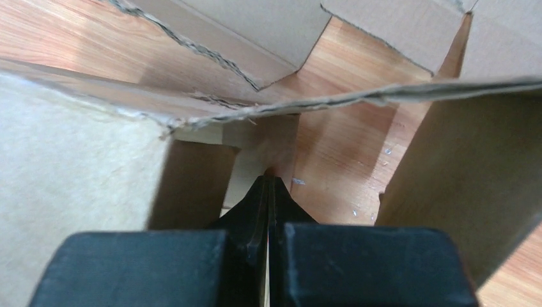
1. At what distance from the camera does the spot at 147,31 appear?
Approx. 6.6 inches.
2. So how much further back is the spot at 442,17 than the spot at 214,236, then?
Approx. 3.8 inches.
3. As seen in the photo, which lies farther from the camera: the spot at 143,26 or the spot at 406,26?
The spot at 143,26.
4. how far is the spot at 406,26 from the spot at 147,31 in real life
Approx. 5.7 inches.
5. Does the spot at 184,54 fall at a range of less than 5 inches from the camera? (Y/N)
N.
